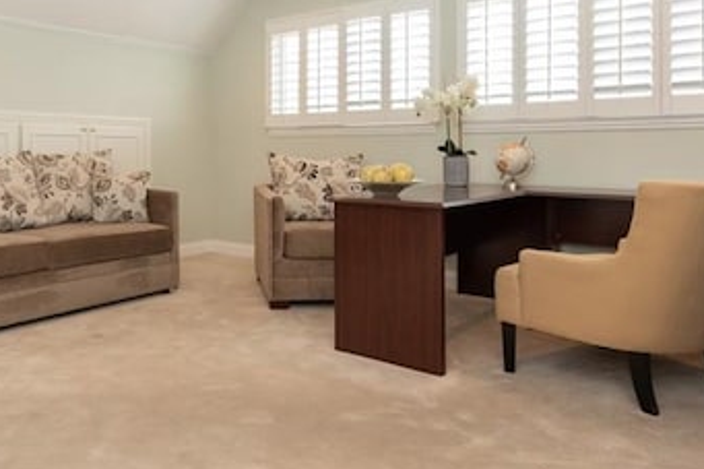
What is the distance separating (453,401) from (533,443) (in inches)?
15.4

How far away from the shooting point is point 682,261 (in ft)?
8.23

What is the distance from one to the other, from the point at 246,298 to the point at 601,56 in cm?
269

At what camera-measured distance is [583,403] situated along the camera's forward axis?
2.73m

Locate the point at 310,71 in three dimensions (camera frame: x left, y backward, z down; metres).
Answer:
(0.36, -5.20, -1.38)

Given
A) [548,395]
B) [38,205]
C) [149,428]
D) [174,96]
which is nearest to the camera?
[149,428]

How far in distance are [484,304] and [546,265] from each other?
5.05 feet

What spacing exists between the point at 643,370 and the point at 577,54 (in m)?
2.20

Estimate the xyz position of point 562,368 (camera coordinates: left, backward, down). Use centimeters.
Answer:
(-92, -314, 59)

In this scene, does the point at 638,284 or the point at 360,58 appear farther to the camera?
the point at 360,58

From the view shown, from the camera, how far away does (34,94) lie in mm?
4422

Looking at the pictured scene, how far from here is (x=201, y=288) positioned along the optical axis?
4.44 meters

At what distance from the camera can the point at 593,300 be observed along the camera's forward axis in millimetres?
2708

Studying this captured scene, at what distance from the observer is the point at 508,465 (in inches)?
85.3

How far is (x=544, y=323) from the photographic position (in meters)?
2.85

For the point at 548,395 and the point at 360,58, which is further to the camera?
the point at 360,58

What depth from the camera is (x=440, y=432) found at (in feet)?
7.78

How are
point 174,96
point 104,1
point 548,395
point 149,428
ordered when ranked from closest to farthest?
point 149,428 → point 548,395 → point 104,1 → point 174,96

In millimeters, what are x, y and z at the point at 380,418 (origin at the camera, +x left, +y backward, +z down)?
(-86, -2462, 667)

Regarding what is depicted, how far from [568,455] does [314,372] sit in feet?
3.52

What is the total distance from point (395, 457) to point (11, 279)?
231cm

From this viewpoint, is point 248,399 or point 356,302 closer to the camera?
point 248,399

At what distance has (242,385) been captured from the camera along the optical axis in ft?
8.85
